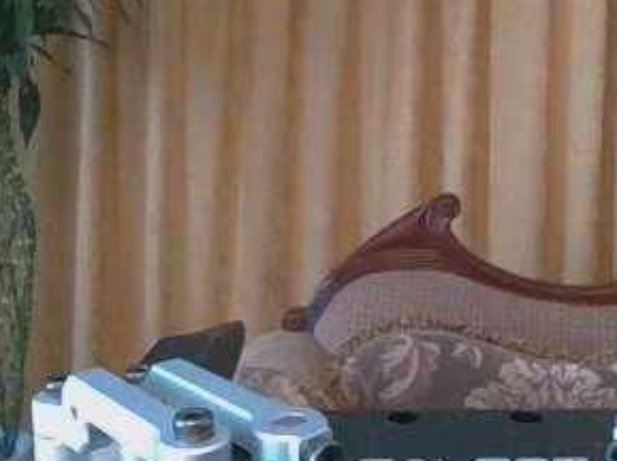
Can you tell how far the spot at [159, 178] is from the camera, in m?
2.412 meters.
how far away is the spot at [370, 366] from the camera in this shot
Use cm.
155.0 centimeters.
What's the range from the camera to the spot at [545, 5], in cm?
216.8 centimeters.
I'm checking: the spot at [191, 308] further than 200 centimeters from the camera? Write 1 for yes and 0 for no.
1
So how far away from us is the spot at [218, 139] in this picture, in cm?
240.2 centimeters.
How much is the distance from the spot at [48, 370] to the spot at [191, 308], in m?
0.401 meters.
